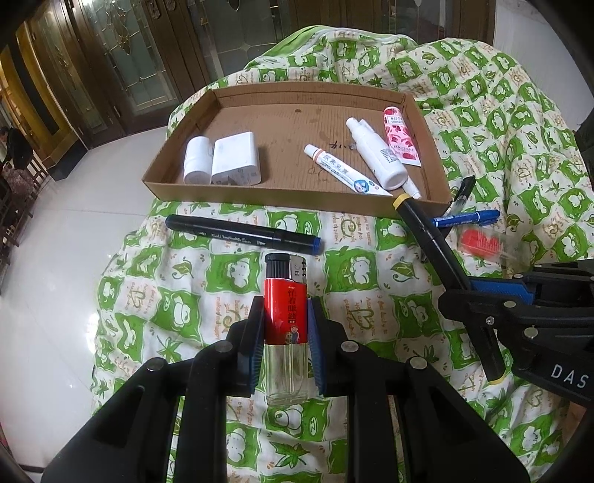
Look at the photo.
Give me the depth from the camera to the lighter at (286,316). 0.106 m
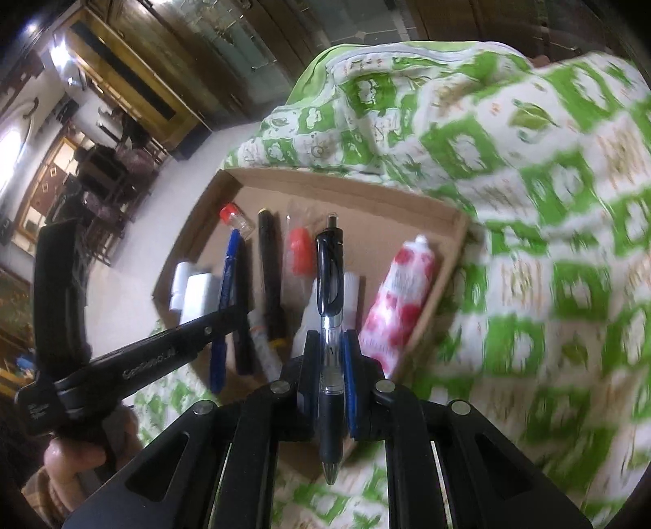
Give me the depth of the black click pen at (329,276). 0.118 m
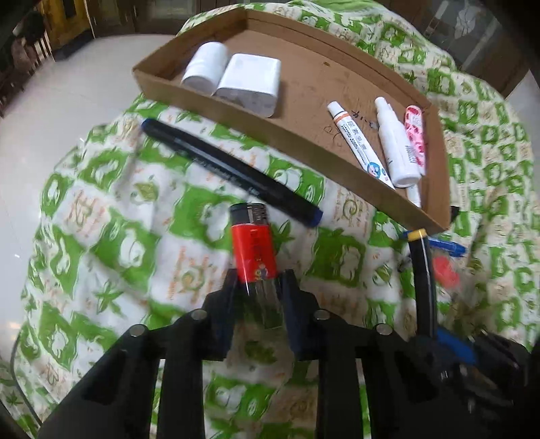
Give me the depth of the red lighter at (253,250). 0.112 m
